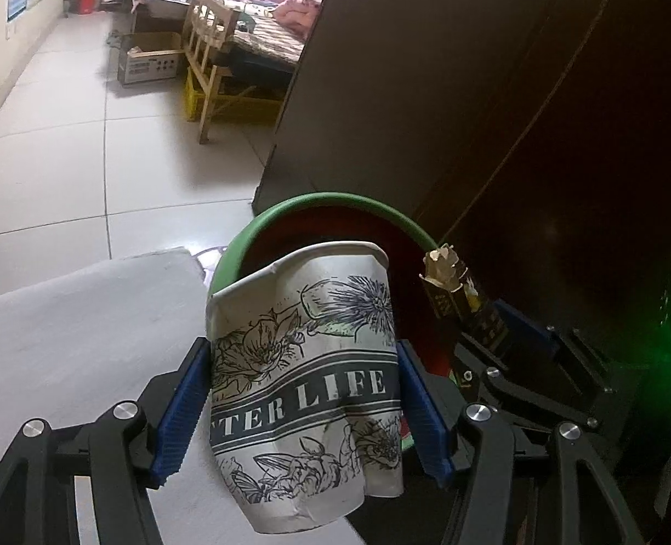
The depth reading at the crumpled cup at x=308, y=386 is four inches.
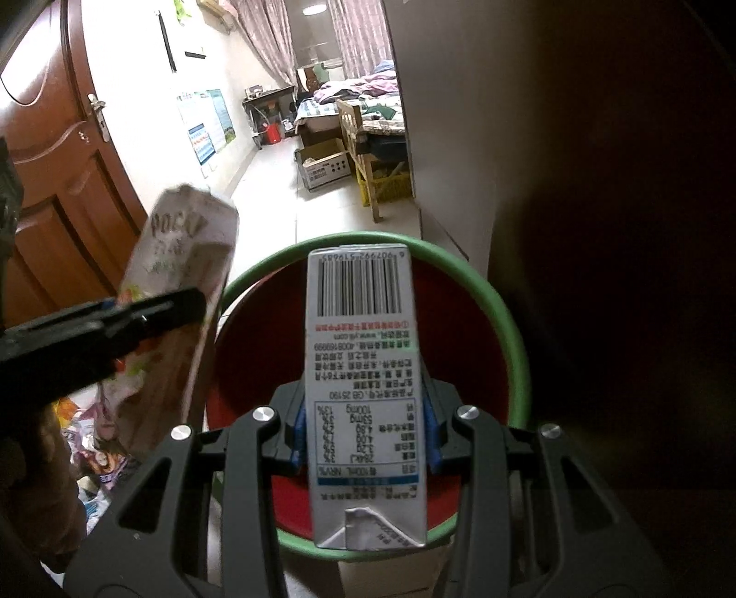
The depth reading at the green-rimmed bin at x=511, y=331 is six inches.
